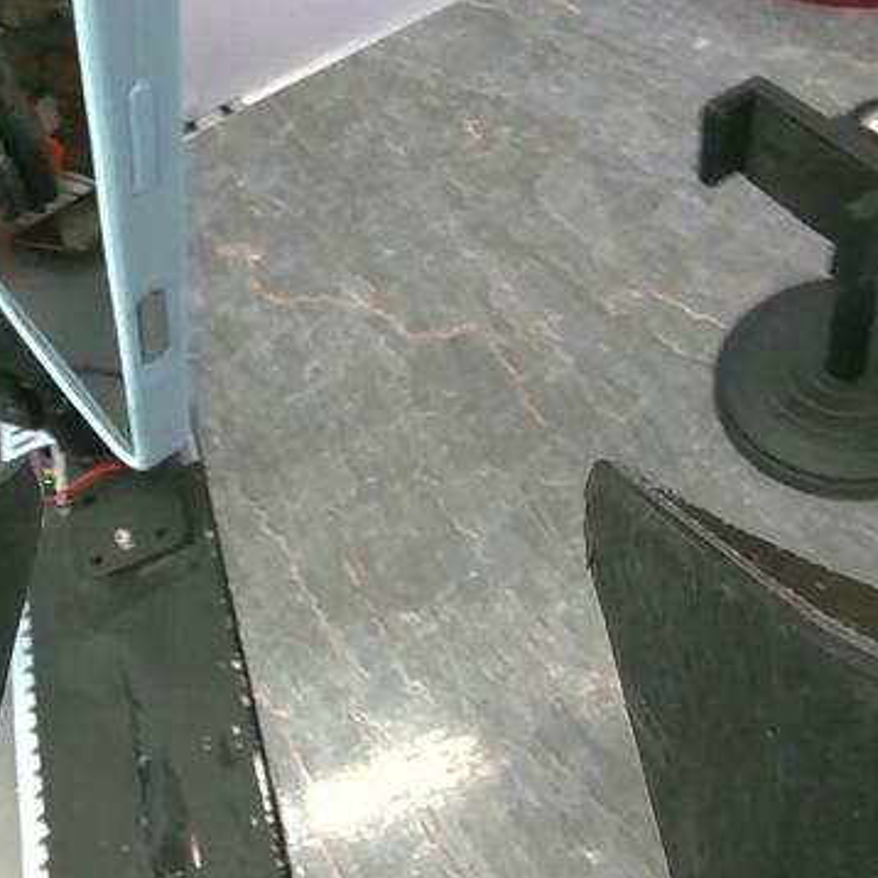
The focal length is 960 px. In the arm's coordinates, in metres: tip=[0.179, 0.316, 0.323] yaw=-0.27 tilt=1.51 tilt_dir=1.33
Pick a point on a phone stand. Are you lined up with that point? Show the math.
Phone stand: pixel (849, 376)
Going straight down, the gripper lands at: (575, 838)
Offset right in the picture ≈ 0.151 m
Offset up in the picture ≈ 0.171 m
Picture right, in the arm's axes = (cos(yaw), sin(yaw)) = (cos(-0.27), sin(-0.27)) = (0.964, -0.267)
Picture up, in the arm's axes = (-sin(yaw), cos(yaw)) = (0.267, 0.964)
Move = offset right × picture right + offset up × picture up = 0.151 × (0.964, -0.267) + 0.171 × (0.267, 0.964) = (0.191, 0.125) m
New position = tip + move = (0.179, 0.316) + (0.191, 0.125) = (0.370, 0.441) m
Length of the move = √(0.191² + 0.125²) = 0.228 m
Lined up (within 0.02 m)? 0.228 ≥ 0.02, so no
